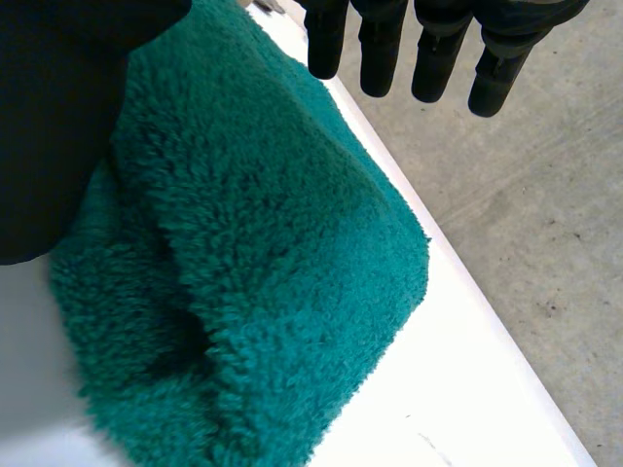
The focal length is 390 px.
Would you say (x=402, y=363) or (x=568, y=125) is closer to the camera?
(x=402, y=363)

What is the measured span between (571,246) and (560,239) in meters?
0.02

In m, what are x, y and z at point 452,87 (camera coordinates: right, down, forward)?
(0.275, -0.274, 0.728)

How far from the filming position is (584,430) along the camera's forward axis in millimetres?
552

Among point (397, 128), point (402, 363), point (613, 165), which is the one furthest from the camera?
point (397, 128)

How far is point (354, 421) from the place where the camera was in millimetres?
160

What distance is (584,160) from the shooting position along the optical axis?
598mm

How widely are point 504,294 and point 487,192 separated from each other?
0.18 metres

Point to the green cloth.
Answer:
(283,282)

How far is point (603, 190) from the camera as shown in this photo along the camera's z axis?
0.58 m

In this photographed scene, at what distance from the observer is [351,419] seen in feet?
0.52

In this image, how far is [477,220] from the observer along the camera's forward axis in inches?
26.73

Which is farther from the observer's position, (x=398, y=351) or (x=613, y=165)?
(x=613, y=165)

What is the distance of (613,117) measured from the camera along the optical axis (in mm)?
580

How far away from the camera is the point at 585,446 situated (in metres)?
0.55

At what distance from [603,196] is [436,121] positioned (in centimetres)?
30.3

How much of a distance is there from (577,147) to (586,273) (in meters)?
0.20

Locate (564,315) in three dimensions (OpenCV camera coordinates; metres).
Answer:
(0.396, 0.132, 0.588)
